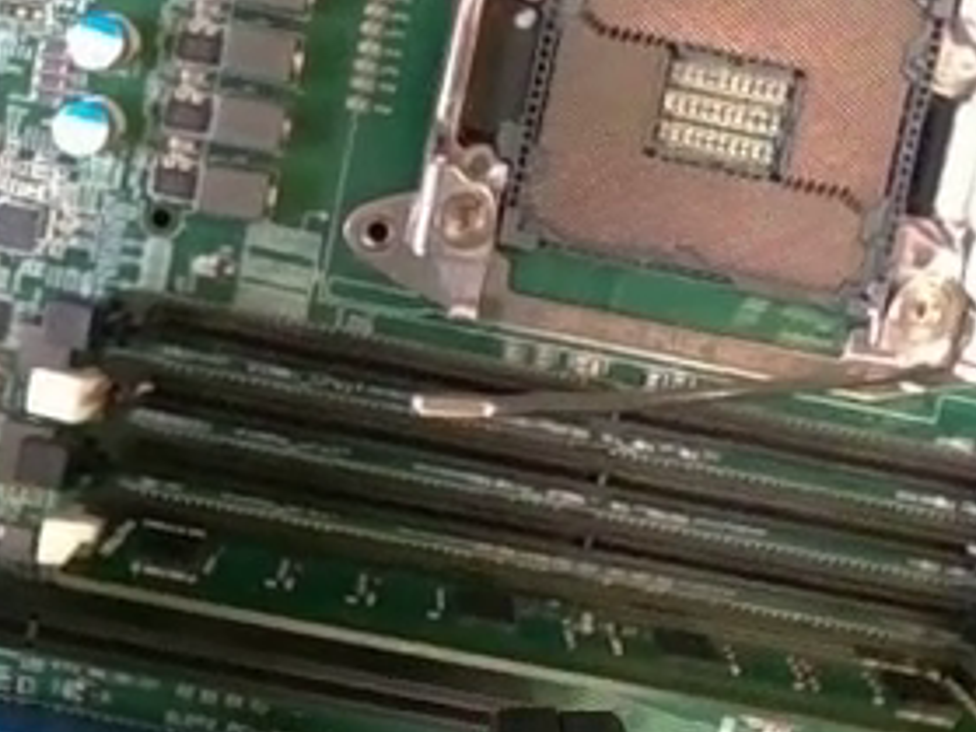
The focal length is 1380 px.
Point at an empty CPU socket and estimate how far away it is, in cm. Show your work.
Position in the image: (708, 103)
Endpoints: (538, 74), (915, 149)
Span in pixels = √((915 − 538)² + (149 − 74)²) = 384 px
Actual span ≈ 5.8 cm
Distance = focal length × actual span / span in pixels = 1380 × 5.8 / 384 = 20.8 cm
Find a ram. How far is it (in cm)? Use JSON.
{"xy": [725, 674], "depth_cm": 19.6}
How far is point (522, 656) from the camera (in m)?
0.187
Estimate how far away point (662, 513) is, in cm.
21.2
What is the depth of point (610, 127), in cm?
20.7
